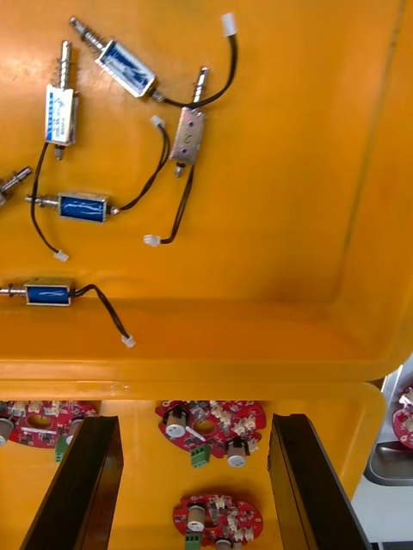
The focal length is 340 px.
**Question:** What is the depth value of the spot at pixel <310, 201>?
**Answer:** 23.0 cm

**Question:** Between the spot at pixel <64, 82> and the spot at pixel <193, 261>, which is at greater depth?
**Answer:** The spot at pixel <193, 261>

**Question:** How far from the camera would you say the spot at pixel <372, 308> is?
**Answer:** 21.5 cm

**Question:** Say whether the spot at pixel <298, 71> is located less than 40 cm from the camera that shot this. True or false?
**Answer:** True

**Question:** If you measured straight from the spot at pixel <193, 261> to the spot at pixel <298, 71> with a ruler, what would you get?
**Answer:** 13.6 cm

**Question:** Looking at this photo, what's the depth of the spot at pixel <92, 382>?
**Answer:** 19.5 cm

